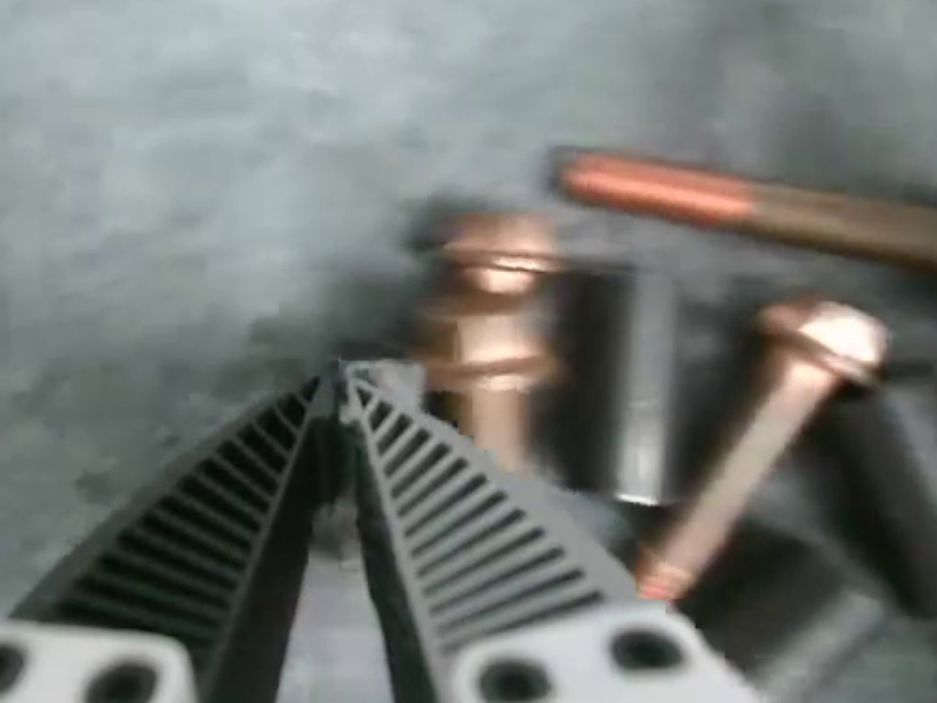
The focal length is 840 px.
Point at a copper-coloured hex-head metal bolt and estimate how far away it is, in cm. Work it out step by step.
Position in the image: (828, 346)
Opposite edges: (707, 566), (837, 304)
Size in pixels = sqrt((837 - 707)**2 + (566 - 304)**2) = 292 px
Physical size ~ 4.6 cm
Depth = focal length * physical size / size in pixels = 840 * 4.6 / 292 = 13.2 cm
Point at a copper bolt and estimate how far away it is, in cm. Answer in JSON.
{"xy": [820, 220], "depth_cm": 13.4}
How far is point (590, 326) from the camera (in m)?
0.139
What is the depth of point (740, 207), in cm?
13.5
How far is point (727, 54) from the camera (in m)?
0.143
